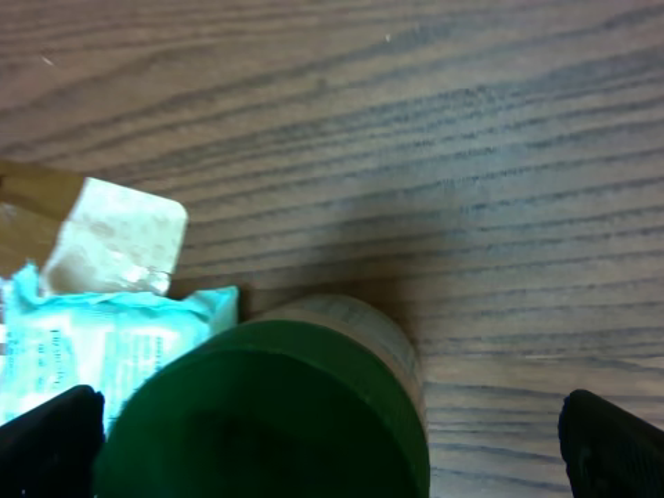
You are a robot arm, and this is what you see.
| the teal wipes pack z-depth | 14.0cm |
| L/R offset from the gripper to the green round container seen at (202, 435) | Left by 2.1cm |
